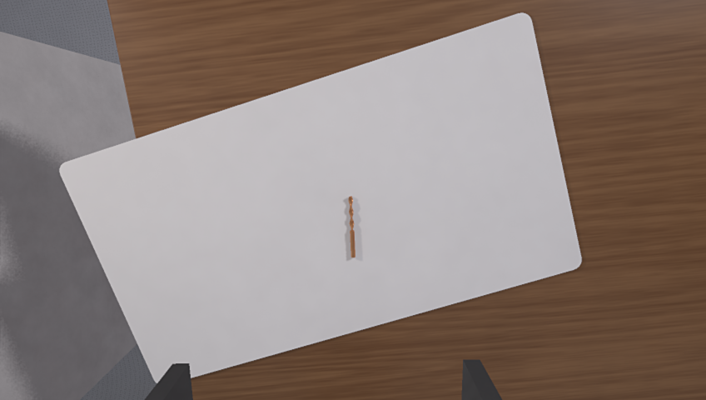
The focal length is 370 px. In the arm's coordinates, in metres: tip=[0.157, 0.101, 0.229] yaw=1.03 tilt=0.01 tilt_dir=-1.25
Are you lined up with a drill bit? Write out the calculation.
Drill bit: pixel (351, 227)
Going straight down, the gripper lands at: (344, 233)
Offset right in the image ≈ 0.006 m
Offset up in the image ≈ 0.006 m
Image right, in the arm's axes = (cos(yaw), sin(yaw)) = (cos(1.03), sin(1.03)) = (0.515, 0.857)
Image up, in the arm's axes = (-sin(yaw), cos(yaw)) = (-0.857, 0.515)
Move = offset right * image right + offset up * image up = 0.006 * (0.515, 0.857) + 0.006 * (-0.857, 0.515) = (-0.002, 0.008) m
Goal = tip + move = (0.157, 0.101) + (-0.002, 0.008) = (0.155, 0.109) m
Distance to move = sqrt((-0.002)^2 + 0.008^2) = 0.008 m
Lined up (within 0.02 m)? 0.008 < 0.02, so yes
